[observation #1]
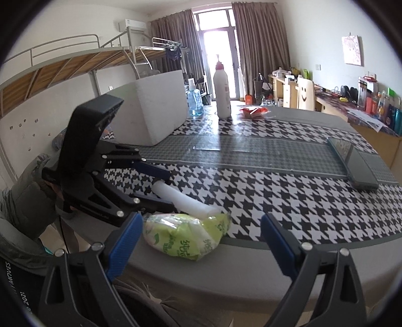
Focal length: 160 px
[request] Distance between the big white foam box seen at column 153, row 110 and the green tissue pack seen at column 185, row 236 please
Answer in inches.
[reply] I get 11.3 inches.
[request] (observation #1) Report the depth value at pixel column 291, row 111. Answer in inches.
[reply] 17.7 inches.
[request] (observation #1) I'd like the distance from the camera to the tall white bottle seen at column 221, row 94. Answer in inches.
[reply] The depth is 15.4 inches.
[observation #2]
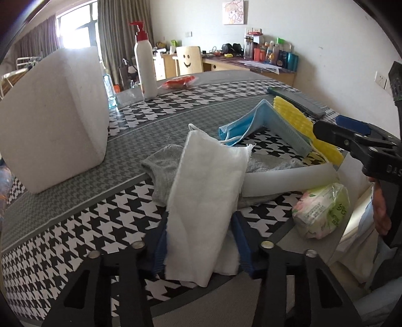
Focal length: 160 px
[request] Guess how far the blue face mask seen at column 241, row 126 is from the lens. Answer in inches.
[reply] About 7.0 inches.
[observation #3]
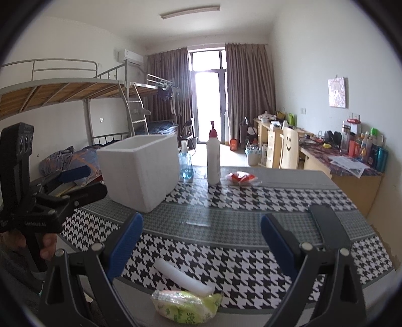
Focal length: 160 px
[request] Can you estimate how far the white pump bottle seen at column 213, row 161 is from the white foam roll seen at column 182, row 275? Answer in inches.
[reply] Best guess: 12.9 inches.
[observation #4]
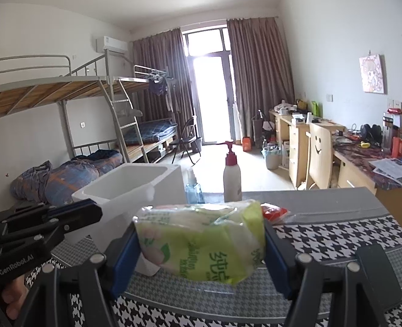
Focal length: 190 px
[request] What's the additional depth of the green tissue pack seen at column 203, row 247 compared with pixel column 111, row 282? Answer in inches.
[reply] 1.2 inches farther.
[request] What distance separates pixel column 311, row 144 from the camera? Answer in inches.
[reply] Estimated at 47.1 inches.
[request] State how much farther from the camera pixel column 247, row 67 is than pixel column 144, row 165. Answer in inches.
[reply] Pixel column 247, row 67 sits 113.6 inches further back.
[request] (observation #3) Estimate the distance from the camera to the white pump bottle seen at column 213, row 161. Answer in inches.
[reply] 17.9 inches, roughly.
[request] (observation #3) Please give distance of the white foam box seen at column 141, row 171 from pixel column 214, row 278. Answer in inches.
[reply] Roughly 10.1 inches.
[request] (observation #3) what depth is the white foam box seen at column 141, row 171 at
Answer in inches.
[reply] Approximately 12.5 inches.
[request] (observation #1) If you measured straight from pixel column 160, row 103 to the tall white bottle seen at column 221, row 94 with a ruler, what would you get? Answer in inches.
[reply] Straight line: 6.9 inches.
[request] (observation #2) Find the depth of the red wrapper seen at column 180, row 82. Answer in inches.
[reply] Looks like 13.4 inches.
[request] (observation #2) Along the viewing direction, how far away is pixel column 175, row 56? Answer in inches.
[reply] It's about 43.3 inches away.
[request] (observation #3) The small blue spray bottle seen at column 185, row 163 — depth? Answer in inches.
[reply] I'd say 20.7 inches.
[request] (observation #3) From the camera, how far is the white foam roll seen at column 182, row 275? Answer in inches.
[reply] The depth is 7.7 inches.
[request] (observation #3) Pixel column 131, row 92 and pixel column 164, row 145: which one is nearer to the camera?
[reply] Pixel column 164, row 145 sits closer.
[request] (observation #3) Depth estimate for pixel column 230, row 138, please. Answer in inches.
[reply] It's 148.4 inches away.
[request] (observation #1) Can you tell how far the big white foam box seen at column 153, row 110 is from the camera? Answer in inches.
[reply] Its depth is about 12.5 inches.
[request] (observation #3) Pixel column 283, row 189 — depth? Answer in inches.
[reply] Estimated at 17.0 inches.
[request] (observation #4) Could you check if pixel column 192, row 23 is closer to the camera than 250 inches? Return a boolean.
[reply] True
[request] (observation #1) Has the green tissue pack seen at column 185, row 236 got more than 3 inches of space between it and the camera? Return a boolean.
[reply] True
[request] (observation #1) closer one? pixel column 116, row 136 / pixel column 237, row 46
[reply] Going with pixel column 116, row 136.
